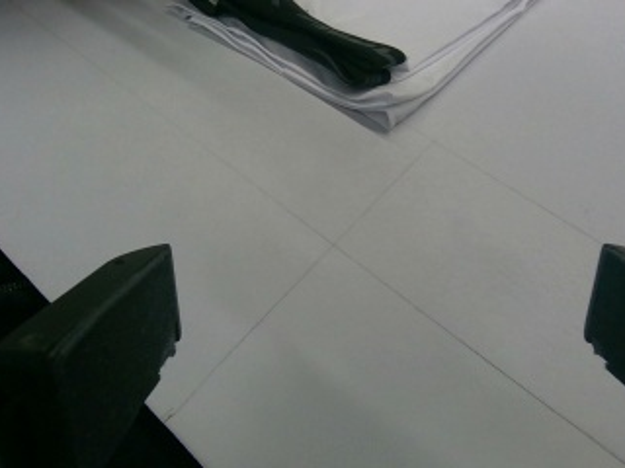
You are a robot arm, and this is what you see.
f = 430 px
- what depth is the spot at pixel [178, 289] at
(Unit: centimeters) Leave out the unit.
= 20.7
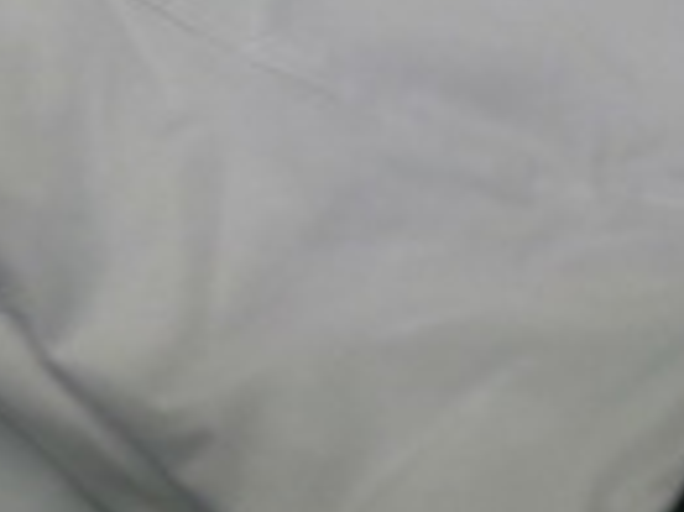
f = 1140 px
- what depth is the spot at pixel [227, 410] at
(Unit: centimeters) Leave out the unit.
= 14.6
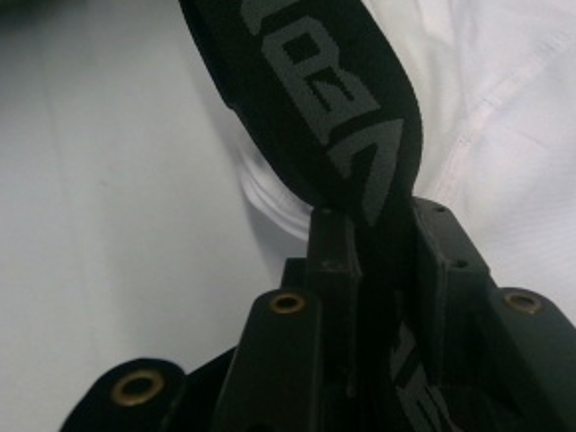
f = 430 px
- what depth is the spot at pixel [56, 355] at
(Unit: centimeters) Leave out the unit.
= 16.0
